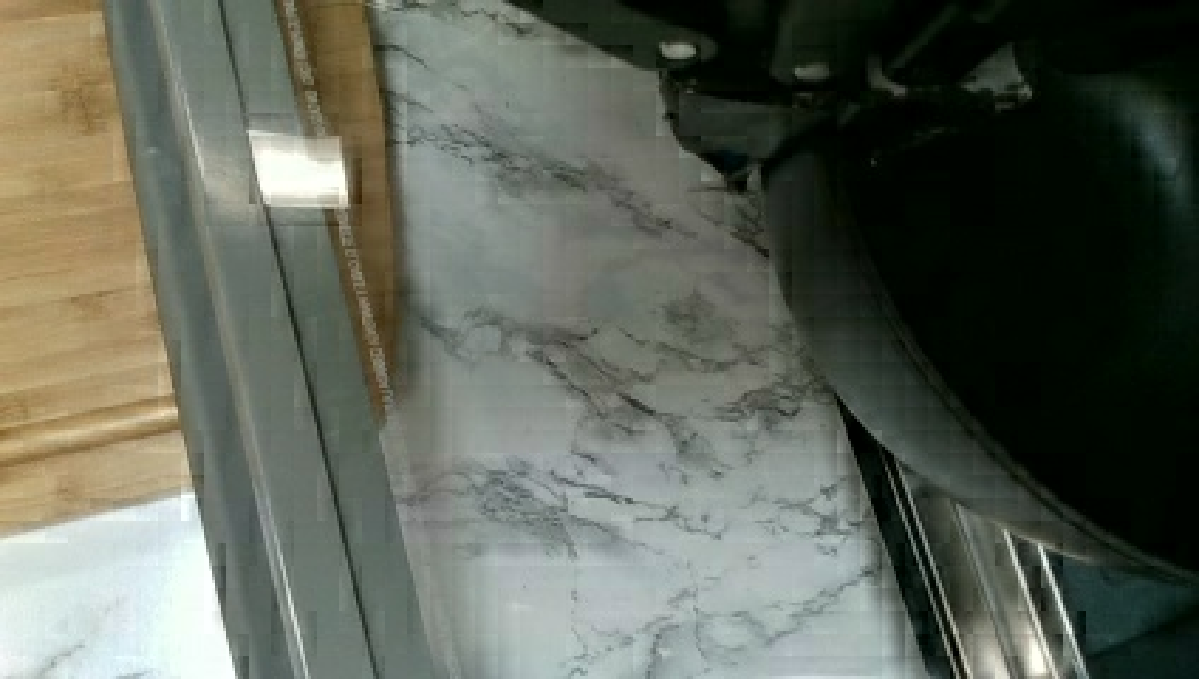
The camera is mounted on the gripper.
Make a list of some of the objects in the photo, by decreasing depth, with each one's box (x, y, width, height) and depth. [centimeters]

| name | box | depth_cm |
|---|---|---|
| bamboo cutting board | [0, 0, 189, 535] | 22.0 |
| gray metal rail | [105, 0, 328, 679] | 16.8 |

